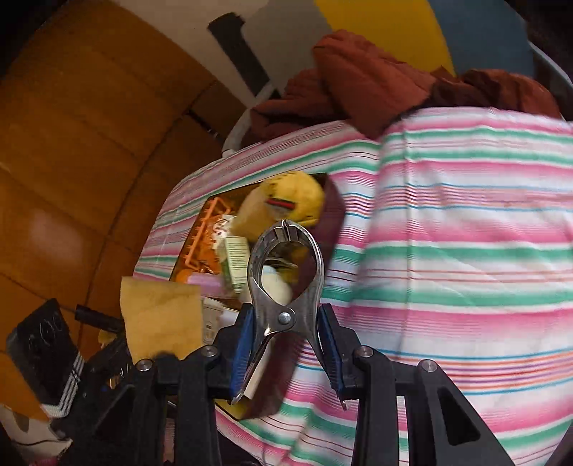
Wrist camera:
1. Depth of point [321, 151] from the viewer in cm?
33.8 cm from the camera.
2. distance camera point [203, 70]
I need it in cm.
Close to 96.2 cm.
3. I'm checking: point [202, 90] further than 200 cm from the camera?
No
